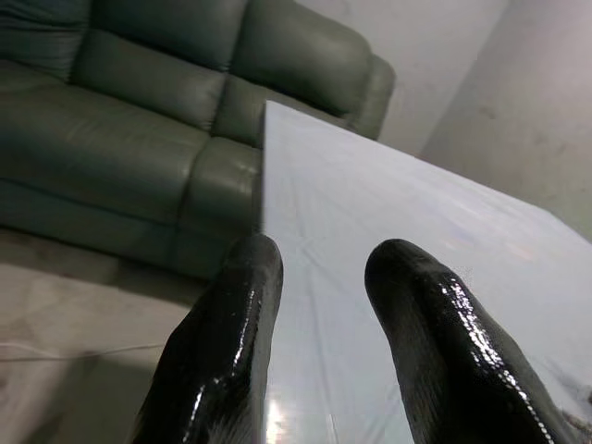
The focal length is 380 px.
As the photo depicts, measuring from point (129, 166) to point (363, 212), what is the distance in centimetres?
69.2

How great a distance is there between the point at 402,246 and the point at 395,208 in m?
0.39

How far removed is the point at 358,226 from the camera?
1.223 ft

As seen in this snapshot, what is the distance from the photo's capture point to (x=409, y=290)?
0.08 m

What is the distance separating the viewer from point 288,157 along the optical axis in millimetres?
479

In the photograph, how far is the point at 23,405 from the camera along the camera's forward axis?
75.8cm

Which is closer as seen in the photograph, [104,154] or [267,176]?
[267,176]

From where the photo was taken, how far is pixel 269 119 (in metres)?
0.59

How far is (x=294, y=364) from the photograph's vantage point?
0.608ft

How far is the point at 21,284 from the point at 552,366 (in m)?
1.10

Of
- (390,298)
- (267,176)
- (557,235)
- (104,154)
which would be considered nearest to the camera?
(390,298)

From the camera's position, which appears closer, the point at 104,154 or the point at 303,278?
the point at 303,278

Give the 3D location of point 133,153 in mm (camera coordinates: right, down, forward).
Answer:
(-410, -165, 907)

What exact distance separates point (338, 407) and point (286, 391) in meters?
0.03

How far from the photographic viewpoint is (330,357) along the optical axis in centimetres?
19.9

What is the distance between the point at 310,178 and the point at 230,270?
37.4cm

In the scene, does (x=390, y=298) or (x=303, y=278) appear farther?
(x=303, y=278)

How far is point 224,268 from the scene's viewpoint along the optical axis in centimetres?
7.9

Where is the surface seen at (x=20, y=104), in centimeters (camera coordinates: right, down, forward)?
(-66.0, -27.2, 86.7)

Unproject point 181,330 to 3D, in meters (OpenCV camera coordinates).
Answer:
(-0.021, 0.019, 0.064)

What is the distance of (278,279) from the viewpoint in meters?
0.09

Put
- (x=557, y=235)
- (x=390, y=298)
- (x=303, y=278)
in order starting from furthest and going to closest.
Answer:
1. (x=557, y=235)
2. (x=303, y=278)
3. (x=390, y=298)

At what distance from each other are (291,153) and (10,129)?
728 mm
